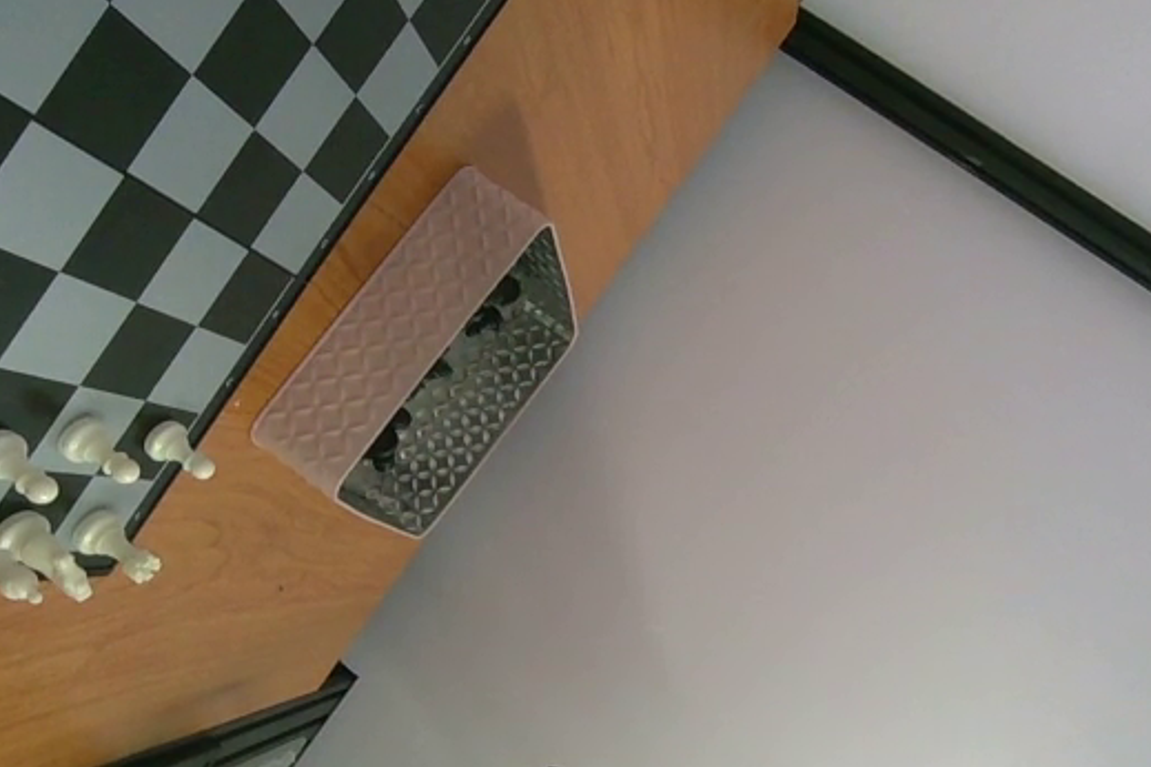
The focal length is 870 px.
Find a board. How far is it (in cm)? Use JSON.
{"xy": [165, 140], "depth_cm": 23.8}
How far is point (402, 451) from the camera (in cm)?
53.8
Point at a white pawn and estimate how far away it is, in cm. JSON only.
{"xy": [165, 444], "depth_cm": 31.3}
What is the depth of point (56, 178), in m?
0.217
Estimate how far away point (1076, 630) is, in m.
0.766
